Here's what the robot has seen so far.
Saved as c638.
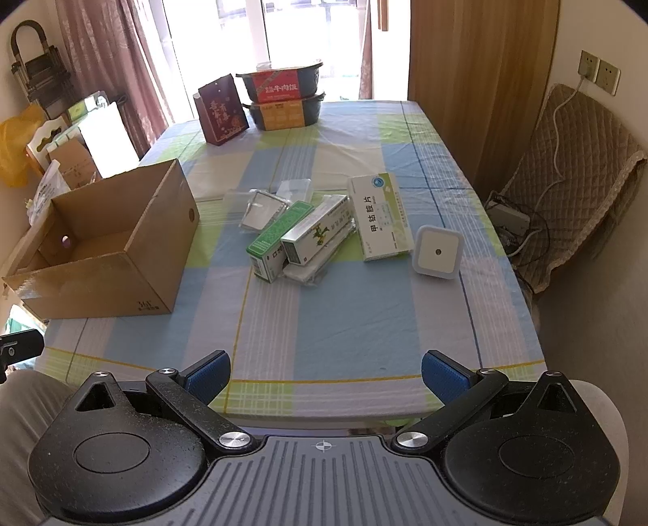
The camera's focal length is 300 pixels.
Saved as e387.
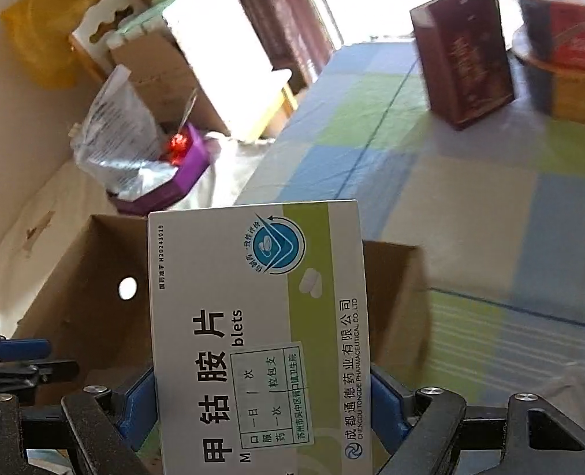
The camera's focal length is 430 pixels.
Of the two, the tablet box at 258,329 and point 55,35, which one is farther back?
point 55,35
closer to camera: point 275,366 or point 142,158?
point 275,366
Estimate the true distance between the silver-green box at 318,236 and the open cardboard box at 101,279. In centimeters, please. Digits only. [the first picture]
29.8
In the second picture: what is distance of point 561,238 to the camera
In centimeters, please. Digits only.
35.8
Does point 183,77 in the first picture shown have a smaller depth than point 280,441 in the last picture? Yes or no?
No.
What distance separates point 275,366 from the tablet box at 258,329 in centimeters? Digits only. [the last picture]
1.1
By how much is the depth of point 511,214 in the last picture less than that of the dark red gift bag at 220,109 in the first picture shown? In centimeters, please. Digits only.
21.9
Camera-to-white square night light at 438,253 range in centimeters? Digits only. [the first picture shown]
36.9
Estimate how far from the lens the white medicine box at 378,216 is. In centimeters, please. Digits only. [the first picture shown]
40.1
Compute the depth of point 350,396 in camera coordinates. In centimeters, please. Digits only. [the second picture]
11.5
